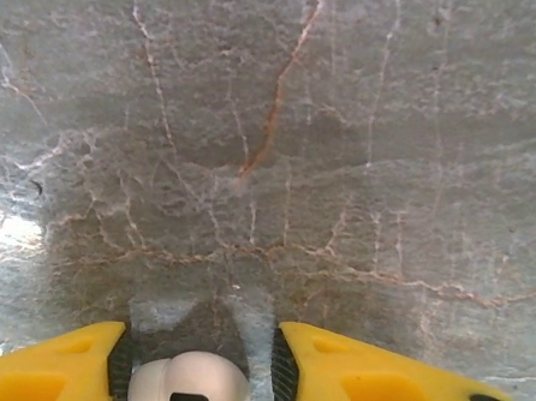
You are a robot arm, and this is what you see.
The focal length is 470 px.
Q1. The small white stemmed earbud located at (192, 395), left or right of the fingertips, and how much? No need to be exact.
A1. 2 mm to the left

